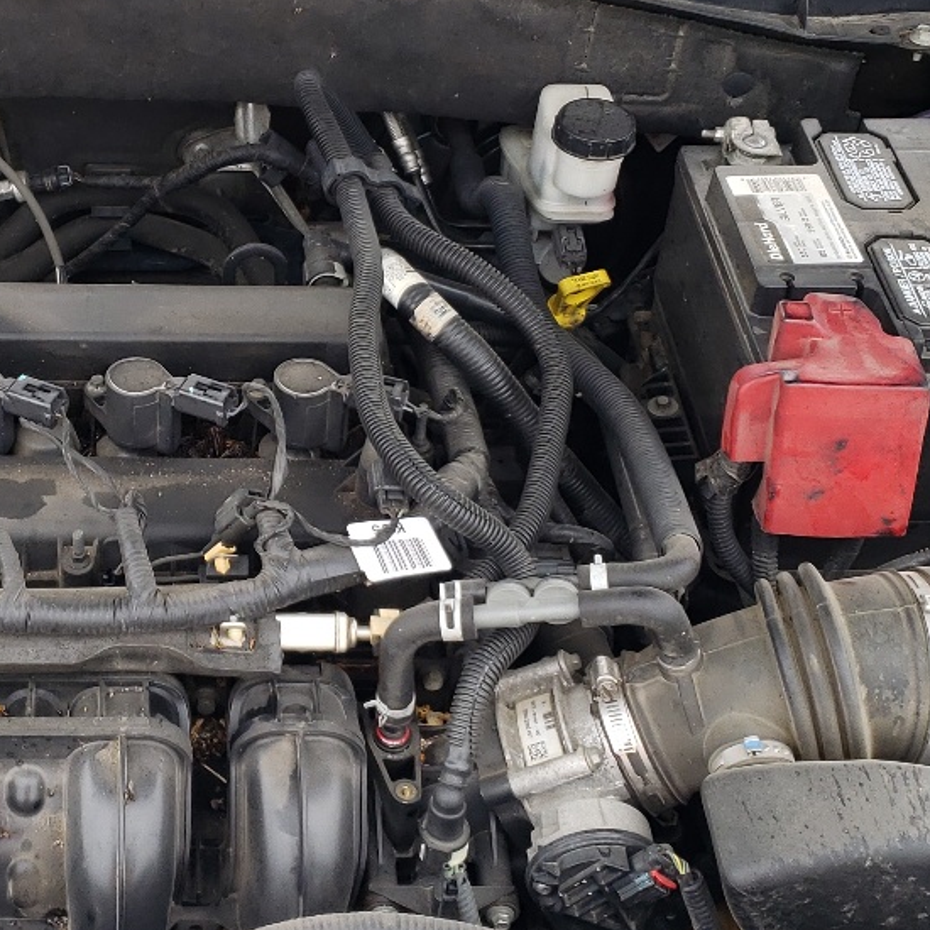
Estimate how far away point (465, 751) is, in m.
1.004
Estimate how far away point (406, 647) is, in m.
1.021
